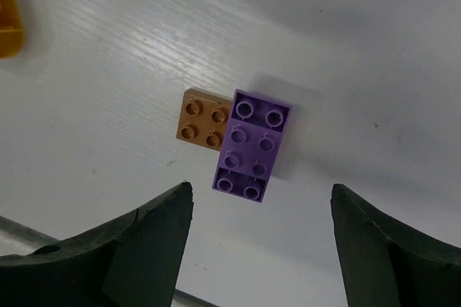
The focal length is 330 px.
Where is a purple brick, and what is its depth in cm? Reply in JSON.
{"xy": [259, 118], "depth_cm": 18.2}
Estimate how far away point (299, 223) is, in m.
0.235
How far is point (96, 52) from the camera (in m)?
0.199
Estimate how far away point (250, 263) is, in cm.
25.2
